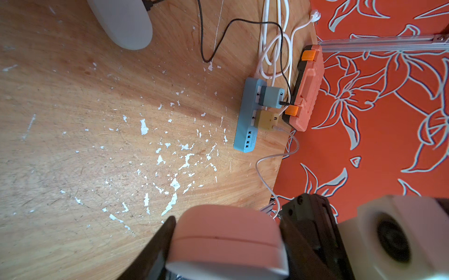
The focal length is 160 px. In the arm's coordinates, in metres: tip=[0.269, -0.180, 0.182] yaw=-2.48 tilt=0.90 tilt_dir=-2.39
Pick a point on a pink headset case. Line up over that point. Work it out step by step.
Pink headset case: pixel (226, 239)
Where the gripper would land: (120, 145)
Offset right in the picture: about -0.020 m (measured parallel to the ground, though from here the point appears right of the landing spot)
Offset up in the picture: about 0.020 m (measured parallel to the ground, though from here the point appears below the landing spot)
Picture right, in the arm's axes = (cos(yaw), sin(yaw)) = (cos(-2.48), sin(-2.48)) = (-0.789, -0.614)
Picture up, in the arm's axes = (-sin(yaw), cos(yaw)) = (0.614, -0.789)
Move = offset right * picture right + offset up * picture up = -0.020 * (-0.789, -0.614) + 0.020 * (0.614, -0.789) = (0.028, -0.004) m
Goal = tip + move = (0.269, -0.180) + (0.028, -0.004) = (0.297, -0.184) m
Distance to move = sqrt(0.028^2 + (-0.004)^2) = 0.028 m
Lined up before moving (within 0.02 m)? 0.028 >= 0.02, so no
